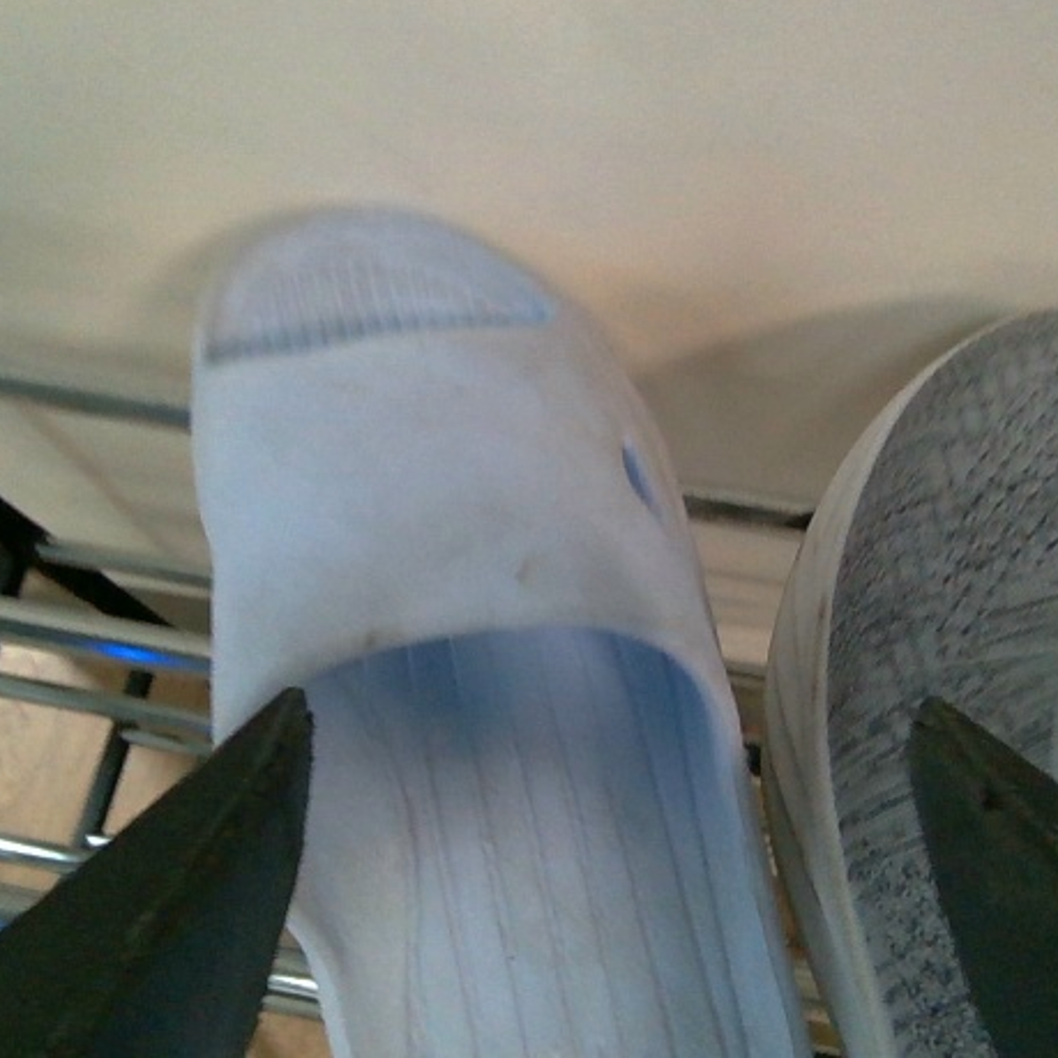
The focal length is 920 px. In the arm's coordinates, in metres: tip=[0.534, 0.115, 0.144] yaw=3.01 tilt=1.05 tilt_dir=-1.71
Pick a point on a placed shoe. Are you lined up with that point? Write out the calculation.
Placed shoe: pixel (1036, 552)
Going straight down, the gripper lands at: (567, 846)
Offset right in the picture ≈ 0.084 m
Offset up in the picture ≈ 0.048 m
Picture right, in the arm's axes = (cos(yaw), sin(yaw)) = (cos(3.01), sin(3.01)) = (-0.991, 0.131)
Picture up, in the arm's axes = (-sin(yaw), cos(yaw)) = (-0.131, -0.991)
Move = offset right × picture right + offset up × picture up = 0.084 × (-0.991, 0.131) + 0.048 × (-0.131, -0.991) = (-0.090, -0.037) m
Goal = tip + move = (0.534, 0.115) + (-0.090, -0.037) = (0.444, 0.078) m
Distance to move = √((-0.090)² + (-0.037)²) = 0.097 m
Lined up (within 0.02 m)? 0.097 ≥ 0.02, so no
